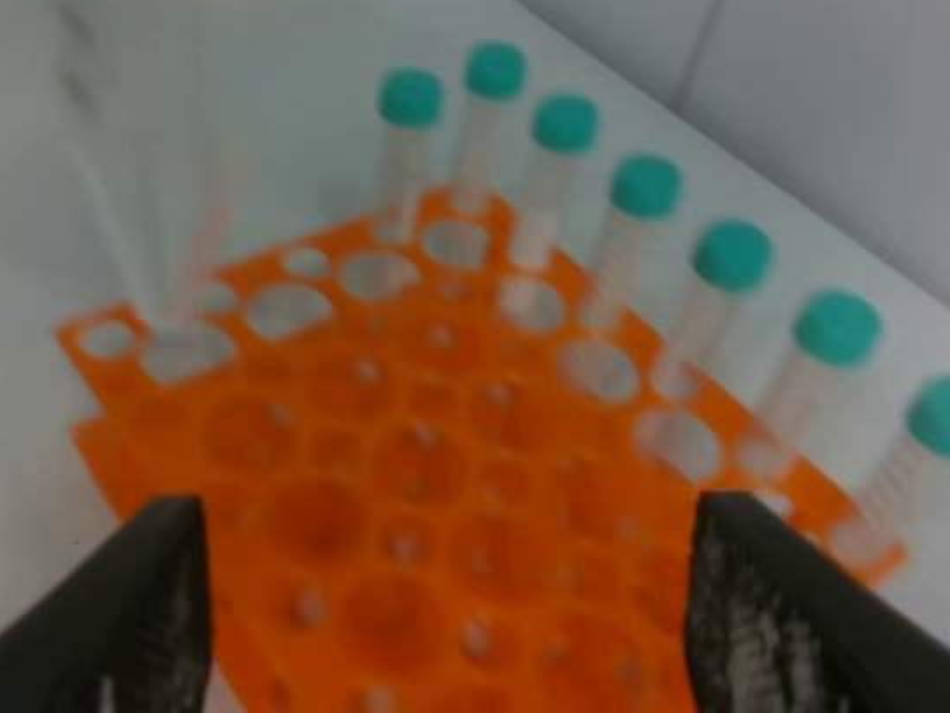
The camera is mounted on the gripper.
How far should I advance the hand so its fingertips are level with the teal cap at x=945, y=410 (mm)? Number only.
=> 139
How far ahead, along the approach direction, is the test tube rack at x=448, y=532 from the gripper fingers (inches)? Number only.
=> 6.1
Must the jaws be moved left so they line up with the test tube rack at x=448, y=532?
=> no
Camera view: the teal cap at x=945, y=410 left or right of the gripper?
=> right
